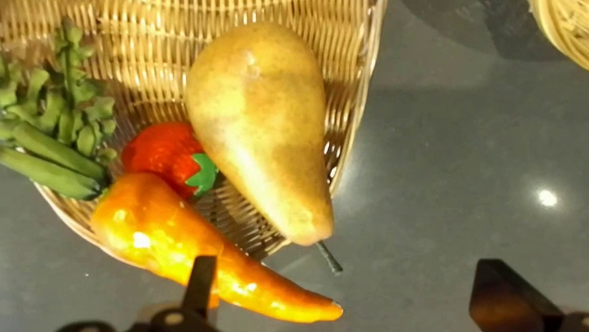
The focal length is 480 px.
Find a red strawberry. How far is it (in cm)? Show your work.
Pixel: (162, 152)
Edge pixels: (135, 137), (219, 176)
Size in the image = √((219 − 135)² + (176 − 137)²) = 93 px
True size ≈ 4.6 cm
Distance from the camera = focal length × true size / size in the image = 480 × 4.6 / 93 = 23.7 cm
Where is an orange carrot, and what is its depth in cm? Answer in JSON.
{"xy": [155, 232], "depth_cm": 20.7}
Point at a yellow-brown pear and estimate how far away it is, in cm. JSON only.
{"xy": [252, 102], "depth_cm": 19.4}
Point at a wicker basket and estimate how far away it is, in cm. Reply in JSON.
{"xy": [363, 88], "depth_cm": 21.3}
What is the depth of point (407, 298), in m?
0.36
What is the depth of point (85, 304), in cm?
33.5
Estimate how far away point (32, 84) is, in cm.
19.6
